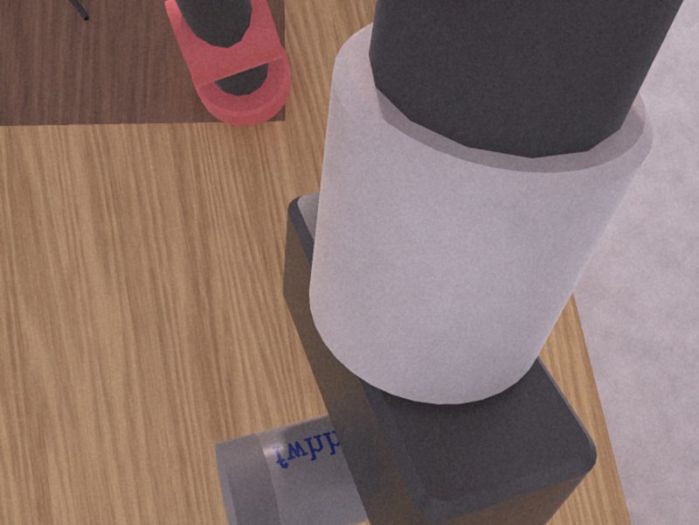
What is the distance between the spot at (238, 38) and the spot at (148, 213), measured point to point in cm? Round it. Around 22 centimetres.
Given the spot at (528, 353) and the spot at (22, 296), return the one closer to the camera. The spot at (528, 353) is nearer.
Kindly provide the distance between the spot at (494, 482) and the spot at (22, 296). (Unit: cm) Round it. approx 61 centimetres
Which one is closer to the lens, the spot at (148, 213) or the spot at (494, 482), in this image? It's the spot at (494, 482).
